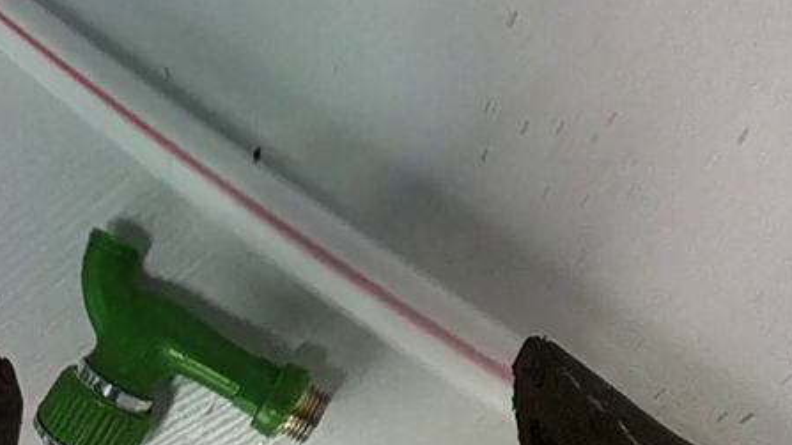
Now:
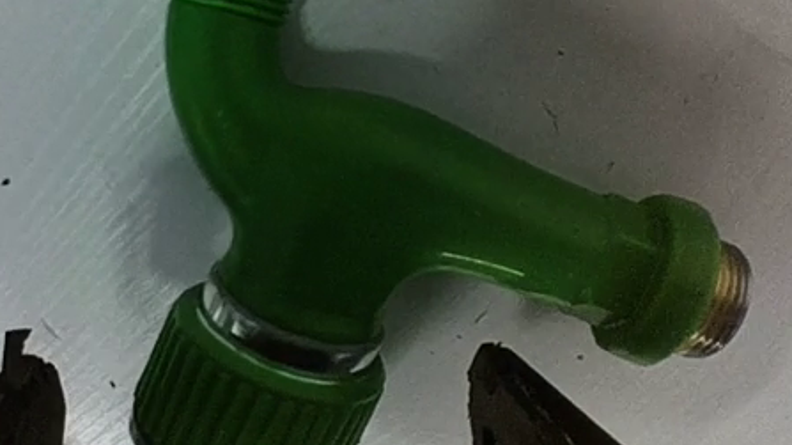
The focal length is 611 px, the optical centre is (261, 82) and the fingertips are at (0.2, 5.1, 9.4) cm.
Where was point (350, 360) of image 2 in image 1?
[140, 404]
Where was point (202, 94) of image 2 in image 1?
[94, 285]
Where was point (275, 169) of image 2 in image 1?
[118, 319]
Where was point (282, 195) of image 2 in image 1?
[119, 331]
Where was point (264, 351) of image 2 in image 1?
[104, 393]
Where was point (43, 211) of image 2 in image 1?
[8, 321]
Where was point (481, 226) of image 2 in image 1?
[201, 359]
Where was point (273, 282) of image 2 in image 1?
[112, 366]
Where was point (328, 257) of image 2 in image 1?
[135, 360]
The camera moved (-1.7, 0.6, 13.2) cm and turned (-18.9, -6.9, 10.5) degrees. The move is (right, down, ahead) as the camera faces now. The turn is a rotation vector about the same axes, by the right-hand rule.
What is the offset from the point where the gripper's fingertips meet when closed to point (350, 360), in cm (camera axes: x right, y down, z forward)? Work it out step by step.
Same point in image 1: (140, 404)
Lens distortion: too large to triangulate
Depth: about 7.9 cm
Right of the camera: about 1.2 cm
Down from the camera: about 3.9 cm
Offset = (right, down, depth) - fingertips = (1.2, 3.9, 7.9) - (0.2, 5.1, 9.4) = (1.0, -1.2, -1.5) cm
Is that point where the fingertips would close? maybe
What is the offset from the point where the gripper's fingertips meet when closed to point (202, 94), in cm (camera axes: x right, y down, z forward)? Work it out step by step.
Same point in image 1: (94, 285)
Lens distortion: too large to triangulate
Depth: about 8.8 cm
Right of the camera = (x - centre x) * depth / focal length = (202 - 261) * 8.8 / 611 = -0.8 cm
Down from the camera = (y - centre y) * depth / focal length = (94 - 82) * 8.8 / 611 = 0.2 cm
Offset = (right, down, depth) - fingertips = (-0.8, 0.2, 8.8) - (0.2, 5.1, 9.4) = (-1.0, -4.9, -0.6) cm
Is that point where the fingertips would close? no
